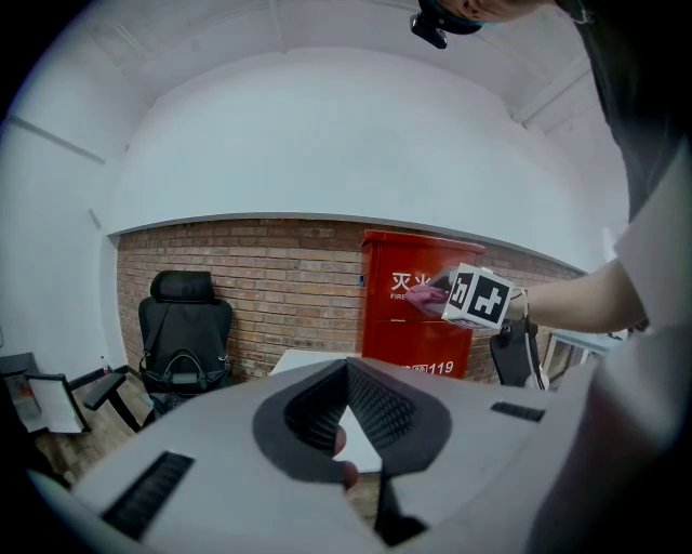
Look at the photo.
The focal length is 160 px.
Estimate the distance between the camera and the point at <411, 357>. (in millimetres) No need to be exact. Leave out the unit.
394

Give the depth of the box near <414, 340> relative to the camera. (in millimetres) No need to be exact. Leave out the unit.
394

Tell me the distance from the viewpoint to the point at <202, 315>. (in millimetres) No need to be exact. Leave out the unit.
679

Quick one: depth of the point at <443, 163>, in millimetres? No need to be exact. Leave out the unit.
705

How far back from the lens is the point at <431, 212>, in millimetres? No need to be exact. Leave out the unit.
708

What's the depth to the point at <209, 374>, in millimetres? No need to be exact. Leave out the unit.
588

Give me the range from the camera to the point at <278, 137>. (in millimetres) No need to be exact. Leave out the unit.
671

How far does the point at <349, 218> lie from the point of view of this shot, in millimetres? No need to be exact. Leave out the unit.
723

